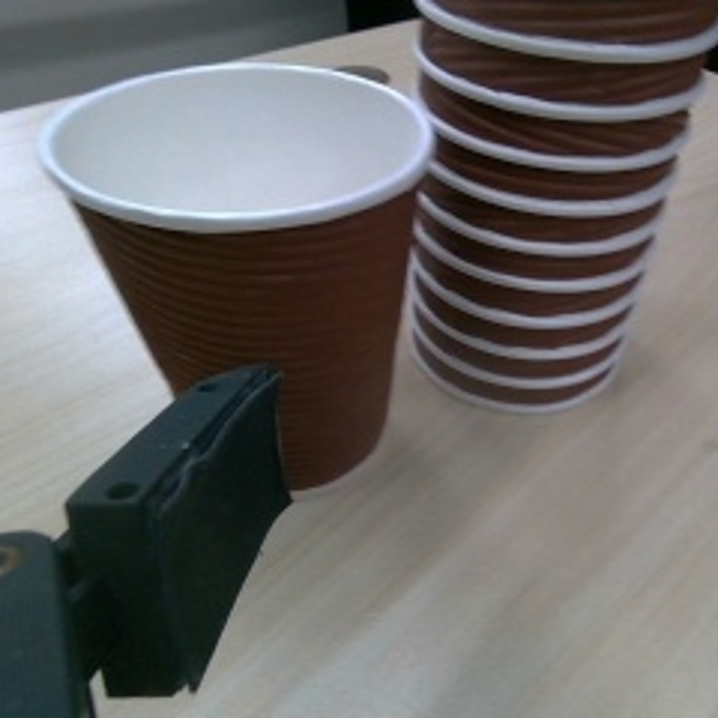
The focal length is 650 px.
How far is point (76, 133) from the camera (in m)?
0.156
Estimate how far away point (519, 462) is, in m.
0.224
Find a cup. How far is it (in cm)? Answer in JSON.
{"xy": [237, 172], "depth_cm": 19.3}
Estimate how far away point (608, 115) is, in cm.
16.5
